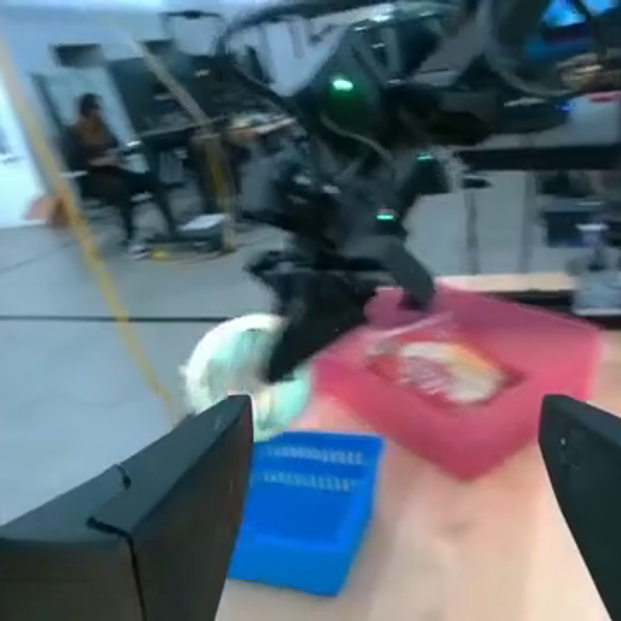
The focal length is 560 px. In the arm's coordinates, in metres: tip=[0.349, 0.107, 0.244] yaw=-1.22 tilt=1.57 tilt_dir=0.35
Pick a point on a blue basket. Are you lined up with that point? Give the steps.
Blue basket: pixel (313, 473)
Going straight down, the gripper lands: below the image
Offset right in the image: about -0.072 m
Offset up in the image: about 0.281 m
Image right, in the arm's axes = (cos(yaw), sin(yaw)) = (cos(-1.22), sin(-1.22)) = (0.344, -0.939)
Image up, in the arm's axes = (-sin(yaw), cos(yaw)) = (0.939, 0.344)
Move = offset right * image right + offset up * image up = -0.072 * (0.344, -0.939) + 0.281 * (0.939, 0.344) = (0.239, 0.164) m
New position = tip + move = (0.349, 0.107) + (0.239, 0.164) = (0.588, 0.271) m
Distance to move = sqrt(0.239^2 + 0.164^2) = 0.290 m
Lined up (within 0.02 m)? 0.290 >= 0.02, so no
